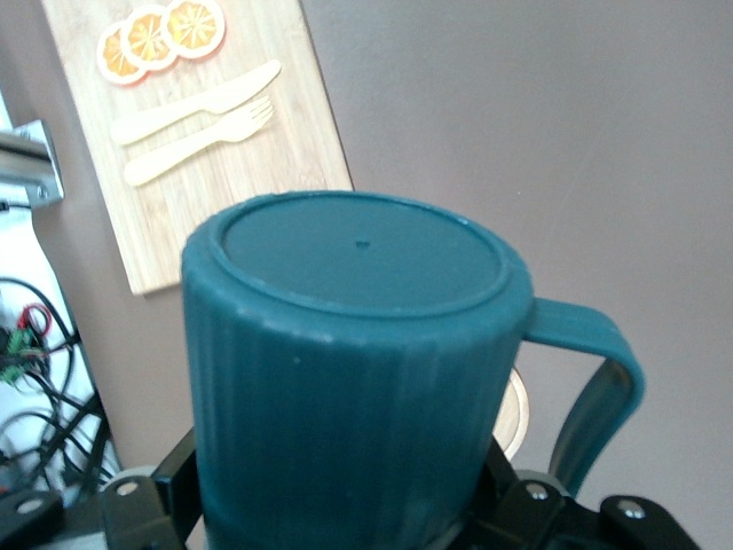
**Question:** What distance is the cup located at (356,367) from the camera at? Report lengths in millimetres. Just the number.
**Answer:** 75

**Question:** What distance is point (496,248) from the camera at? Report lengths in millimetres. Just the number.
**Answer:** 102

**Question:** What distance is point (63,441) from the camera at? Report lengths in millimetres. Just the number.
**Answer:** 475

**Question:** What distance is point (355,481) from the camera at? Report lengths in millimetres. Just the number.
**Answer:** 88

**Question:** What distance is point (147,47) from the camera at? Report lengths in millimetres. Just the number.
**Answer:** 411

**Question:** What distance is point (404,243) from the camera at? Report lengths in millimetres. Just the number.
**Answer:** 100

